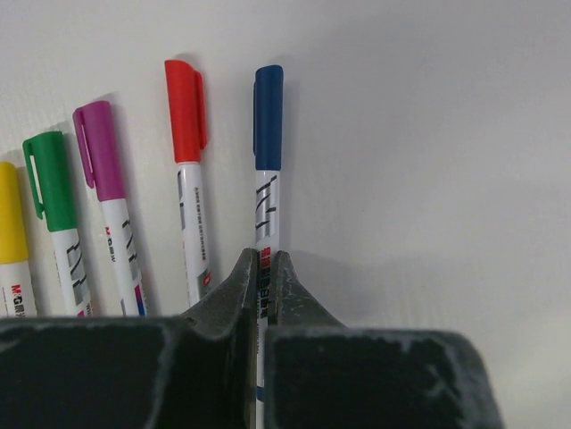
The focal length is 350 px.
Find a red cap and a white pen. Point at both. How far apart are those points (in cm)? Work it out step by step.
Red cap: at (185, 88), depth ~ 14.1 cm
White pen: at (268, 85), depth ~ 13.9 cm
Difference in the image plane ~ 3.4 cm
Depth difference = 14.1 - 13.9 = 0.2 cm
Distance = sqrt(difference in the image plane**2 + depth difference**2) = sqrt(3.4**2 + 0.2**2) = 3.4 cm
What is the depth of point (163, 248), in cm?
15.2
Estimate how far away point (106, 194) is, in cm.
14.3
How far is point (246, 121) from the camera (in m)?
0.15
